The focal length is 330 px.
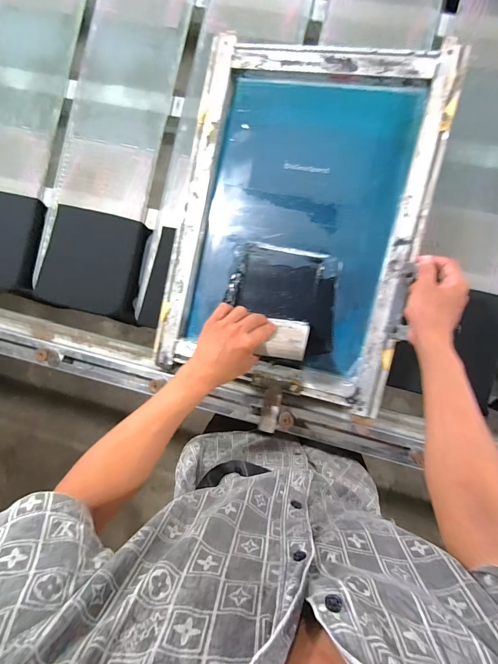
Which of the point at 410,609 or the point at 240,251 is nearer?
the point at 410,609

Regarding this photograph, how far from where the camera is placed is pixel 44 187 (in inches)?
26.47

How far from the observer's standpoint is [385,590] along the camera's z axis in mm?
244

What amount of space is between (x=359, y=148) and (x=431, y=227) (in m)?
0.184

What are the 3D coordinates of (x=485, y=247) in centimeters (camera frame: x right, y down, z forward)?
(39.9, -14.2, 55.6)

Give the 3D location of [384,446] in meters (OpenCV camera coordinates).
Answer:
(0.236, 0.200, 0.575)

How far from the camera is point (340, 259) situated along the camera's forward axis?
1.812 feet

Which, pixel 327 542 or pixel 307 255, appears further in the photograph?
pixel 307 255

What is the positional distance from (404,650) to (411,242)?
0.471 metres

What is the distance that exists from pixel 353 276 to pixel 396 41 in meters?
0.443

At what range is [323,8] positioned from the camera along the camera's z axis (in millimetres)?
604

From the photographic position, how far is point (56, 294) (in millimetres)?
657

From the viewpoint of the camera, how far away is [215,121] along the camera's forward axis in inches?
22.16

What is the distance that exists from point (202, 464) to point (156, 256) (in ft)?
1.299

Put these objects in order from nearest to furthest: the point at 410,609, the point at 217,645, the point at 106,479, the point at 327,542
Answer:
the point at 217,645 → the point at 410,609 → the point at 327,542 → the point at 106,479

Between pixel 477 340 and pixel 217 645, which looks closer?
pixel 217 645

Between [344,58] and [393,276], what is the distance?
1.118 ft

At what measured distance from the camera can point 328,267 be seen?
0.556 m

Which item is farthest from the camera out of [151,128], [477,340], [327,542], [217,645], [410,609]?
[151,128]

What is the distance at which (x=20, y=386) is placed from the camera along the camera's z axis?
1.360 m

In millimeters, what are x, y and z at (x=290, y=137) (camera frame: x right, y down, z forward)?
(69, -327, 556)

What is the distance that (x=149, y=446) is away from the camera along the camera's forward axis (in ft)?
1.337

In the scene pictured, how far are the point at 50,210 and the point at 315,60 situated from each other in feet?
1.824
